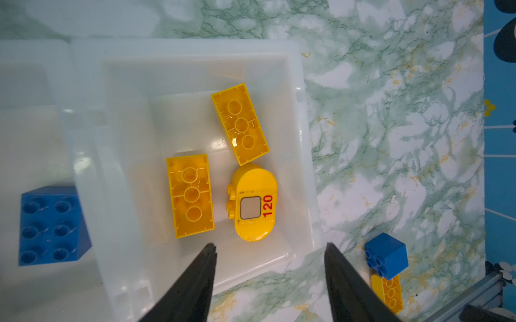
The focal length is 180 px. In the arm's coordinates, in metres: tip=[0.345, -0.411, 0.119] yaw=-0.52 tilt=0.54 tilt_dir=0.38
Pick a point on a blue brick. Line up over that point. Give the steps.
Blue brick: pixel (386, 251)
Going straight down, the gripper lands at: (239, 208)
Gap right in the picture: about 0.193 m
Gap up in the picture: about -0.081 m
Picture right, in the arm's axes = (cos(yaw), sin(yaw)) = (cos(-0.52), sin(-0.52)) = (0.868, -0.497)
Picture up, in the arm's axes = (-sin(yaw), cos(yaw)) = (0.497, 0.868)
Move = gap right * picture right + gap up * picture up = 0.193 * (0.868, -0.497) + (-0.081) * (0.497, 0.868) = (0.127, -0.166) m
New position = tip + move = (0.345, -0.411) + (0.127, -0.166) = (0.472, -0.577) m
Distance to move = sqrt(0.127^2 + (-0.166)^2) = 0.209 m
Lined up already (within 0.02 m)? 0.209 >= 0.02, so no
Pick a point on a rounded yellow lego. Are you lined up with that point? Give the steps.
Rounded yellow lego: pixel (251, 205)
Going straight down, the gripper lands at: (239, 208)
Gap right in the picture: about 0.011 m
Gap up in the picture: about 0.001 m
Picture right, in the arm's axes = (cos(yaw), sin(yaw)) = (cos(-0.52), sin(-0.52)) = (0.868, -0.497)
Picture up, in the arm's axes = (-sin(yaw), cos(yaw)) = (0.497, 0.868)
Move = gap right * picture right + gap up * picture up = 0.011 * (0.868, -0.497) + 0.001 * (0.497, 0.868) = (0.010, -0.005) m
New position = tip + move = (0.345, -0.411) + (0.010, -0.005) = (0.355, -0.416) m
Distance to move = sqrt(0.010^2 + (-0.005)^2) = 0.011 m
Lined up (within 0.02 m)? 0.011 < 0.02, so yes
